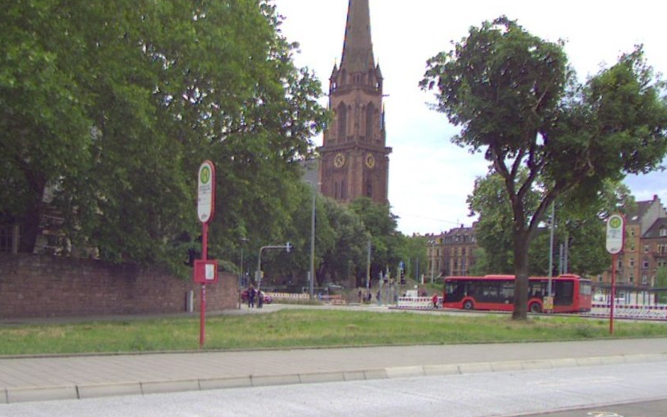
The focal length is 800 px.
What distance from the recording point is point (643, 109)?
102 feet

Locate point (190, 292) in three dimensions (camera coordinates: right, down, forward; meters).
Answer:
(-7.55, 4.20, 41.53)

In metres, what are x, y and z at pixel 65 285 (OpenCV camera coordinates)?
(-10.47, 2.85, 29.95)

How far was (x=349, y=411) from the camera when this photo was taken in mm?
10422

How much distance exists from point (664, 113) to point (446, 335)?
14.6 meters

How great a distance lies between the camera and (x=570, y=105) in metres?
30.1

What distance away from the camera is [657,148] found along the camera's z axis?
30.5m

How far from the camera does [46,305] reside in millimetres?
28702

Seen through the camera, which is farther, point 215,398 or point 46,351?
point 46,351

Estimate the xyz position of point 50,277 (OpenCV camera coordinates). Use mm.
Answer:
(-10722, 2466, 29051)

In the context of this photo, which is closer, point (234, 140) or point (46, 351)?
point (46, 351)

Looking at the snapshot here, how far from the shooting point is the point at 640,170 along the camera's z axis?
102 feet

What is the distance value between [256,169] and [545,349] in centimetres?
2025

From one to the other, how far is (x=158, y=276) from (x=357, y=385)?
86.9 feet

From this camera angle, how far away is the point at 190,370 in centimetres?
1206

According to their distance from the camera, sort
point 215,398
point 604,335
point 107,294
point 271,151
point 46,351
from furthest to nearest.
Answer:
1. point 271,151
2. point 107,294
3. point 604,335
4. point 46,351
5. point 215,398

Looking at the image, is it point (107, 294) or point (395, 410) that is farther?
point (107, 294)

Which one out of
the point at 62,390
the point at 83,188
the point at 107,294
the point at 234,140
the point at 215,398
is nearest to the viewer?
the point at 62,390

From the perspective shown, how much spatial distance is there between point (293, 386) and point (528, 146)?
19.7 meters

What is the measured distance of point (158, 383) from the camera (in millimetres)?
10976

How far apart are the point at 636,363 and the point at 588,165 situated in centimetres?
1315

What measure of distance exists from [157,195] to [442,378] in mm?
19820

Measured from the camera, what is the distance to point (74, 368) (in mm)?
11424
